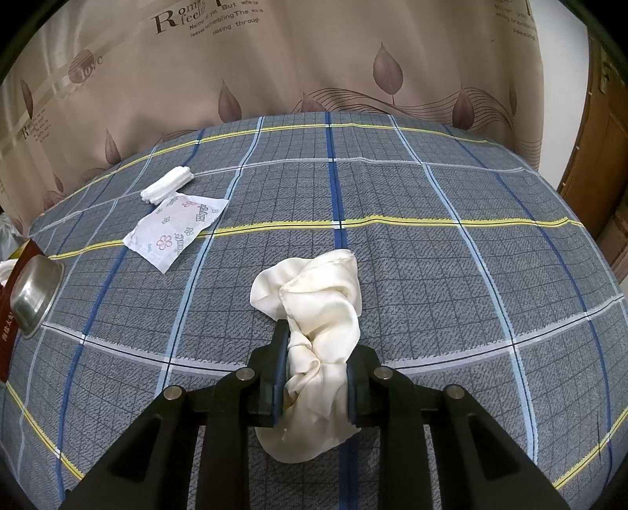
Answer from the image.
Operator: Please identify which of the curtain at (314,58) and the crumpled cream silky cloth at (318,310) is nearest the camera.
Robot: the crumpled cream silky cloth
Operator: So how much further back is the small white roll at (167,183) than the spot at pixel (246,317), then? (in centimeters) Round it.
Robot: approximately 9 centimeters
Operator: Give me the depth of the flowered tissue pack at (176,229). (in centimeters) Round it.
Robot: approximately 18 centimeters
Operator: The spot at pixel (261,167) — depth? (in centimeters) Round it.
Robot: approximately 25 centimeters
Operator: Can you tell how far the spot at pixel (277,261) is from the camera? (in centimeters) Round it.
Robot: approximately 16 centimeters
Operator: Which sits further from the lens, the spot at pixel (280,73) or the spot at pixel (453,230)?
Robot: the spot at pixel (280,73)
Operator: Estimate the distance between the camera and the spot at pixel (243,251). (in centimeters) Round it.
Robot: approximately 17 centimeters
Operator: what depth is the spot at pixel (440,201) at
(in centimeters) Round it.
Robot: approximately 20 centimeters
